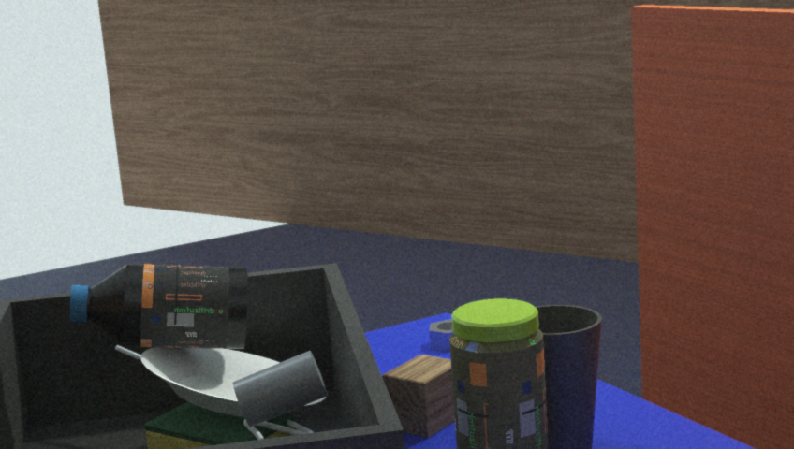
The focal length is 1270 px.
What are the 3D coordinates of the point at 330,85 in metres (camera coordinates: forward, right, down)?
(5.544, -0.289, -0.609)

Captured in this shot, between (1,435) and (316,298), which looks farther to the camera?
(316,298)

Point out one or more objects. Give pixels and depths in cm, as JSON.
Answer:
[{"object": "block", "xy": [422, 394], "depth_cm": 103.9}, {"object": "jar", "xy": [498, 376], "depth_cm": 90.2}]

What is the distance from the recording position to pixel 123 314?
100.7 cm

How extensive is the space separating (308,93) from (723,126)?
4.376 meters

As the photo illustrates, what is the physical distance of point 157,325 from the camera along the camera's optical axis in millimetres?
1014

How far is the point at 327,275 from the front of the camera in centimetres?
111.1

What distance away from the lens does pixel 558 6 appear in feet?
15.698

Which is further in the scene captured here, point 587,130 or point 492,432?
point 587,130

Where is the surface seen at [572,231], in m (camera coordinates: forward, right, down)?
(4.979, 0.691, 0.028)

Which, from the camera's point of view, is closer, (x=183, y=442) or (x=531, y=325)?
(x=531, y=325)

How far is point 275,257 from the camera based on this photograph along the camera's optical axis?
5298 mm

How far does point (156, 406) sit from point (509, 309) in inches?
15.01

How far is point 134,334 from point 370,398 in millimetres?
277

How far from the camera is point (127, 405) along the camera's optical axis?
1.137 m

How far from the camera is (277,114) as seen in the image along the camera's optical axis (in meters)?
5.773

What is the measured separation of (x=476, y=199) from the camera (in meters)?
5.221

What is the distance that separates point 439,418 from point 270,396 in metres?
0.198
